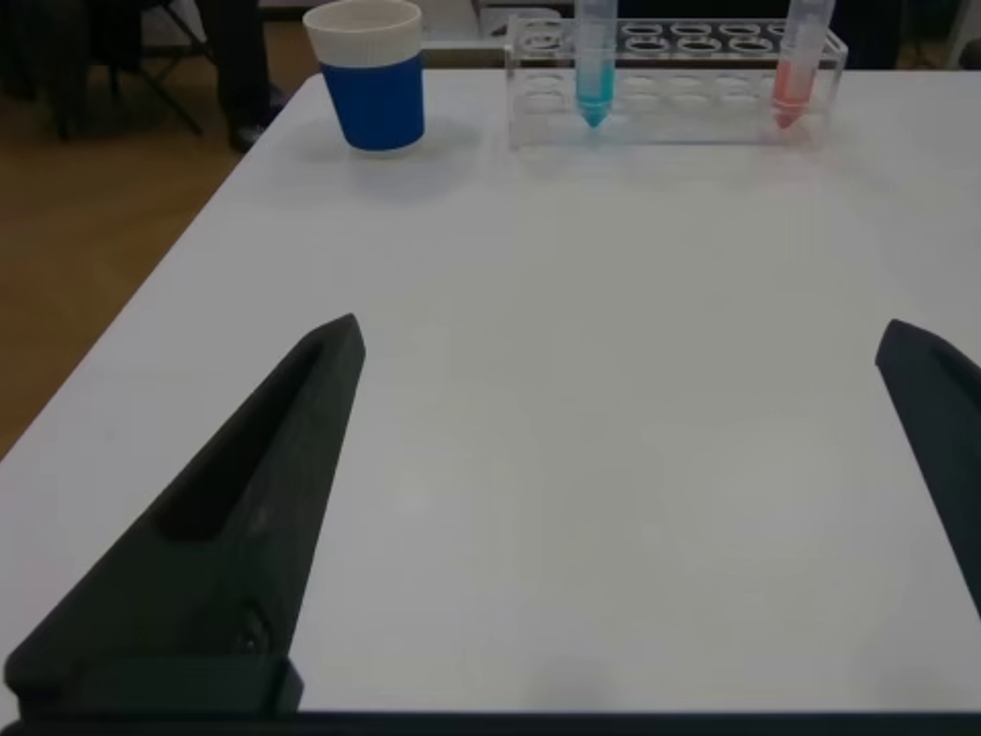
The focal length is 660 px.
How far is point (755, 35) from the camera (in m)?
0.497
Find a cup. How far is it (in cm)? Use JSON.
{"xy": [364, 31], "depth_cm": 41.2}
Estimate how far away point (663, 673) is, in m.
0.214
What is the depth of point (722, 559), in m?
0.245
